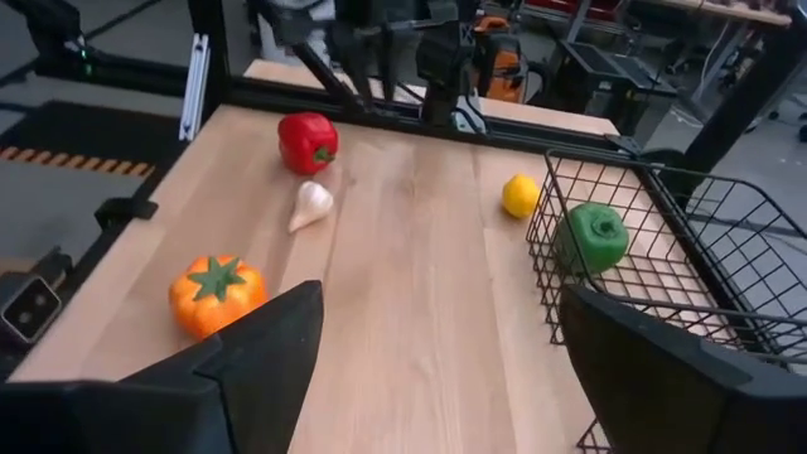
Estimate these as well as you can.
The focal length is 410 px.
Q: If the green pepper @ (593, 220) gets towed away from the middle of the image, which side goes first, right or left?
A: Right
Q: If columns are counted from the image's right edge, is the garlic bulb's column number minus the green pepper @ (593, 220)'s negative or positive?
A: Positive
